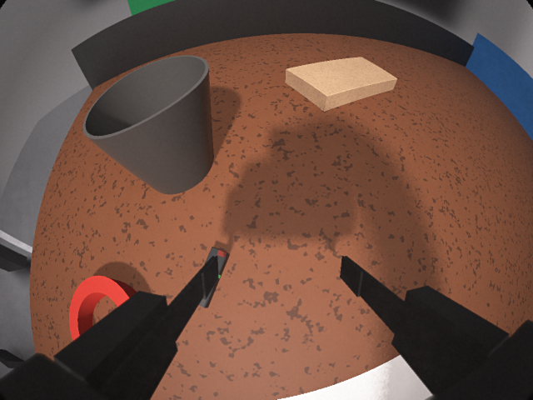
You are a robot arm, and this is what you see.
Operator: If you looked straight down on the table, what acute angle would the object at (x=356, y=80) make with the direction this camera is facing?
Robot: 61 deg.
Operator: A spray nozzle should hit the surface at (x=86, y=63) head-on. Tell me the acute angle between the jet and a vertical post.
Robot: 90 deg.
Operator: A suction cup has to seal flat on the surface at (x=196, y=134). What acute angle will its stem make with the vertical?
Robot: 81 deg.
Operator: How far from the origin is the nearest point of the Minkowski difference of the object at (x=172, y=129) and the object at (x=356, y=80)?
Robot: 164 millimetres.
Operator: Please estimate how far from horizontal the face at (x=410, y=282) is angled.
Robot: 0 deg.
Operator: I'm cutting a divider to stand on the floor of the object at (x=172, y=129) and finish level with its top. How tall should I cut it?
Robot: 111 millimetres.
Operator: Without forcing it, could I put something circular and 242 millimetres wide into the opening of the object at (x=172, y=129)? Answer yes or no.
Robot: No.
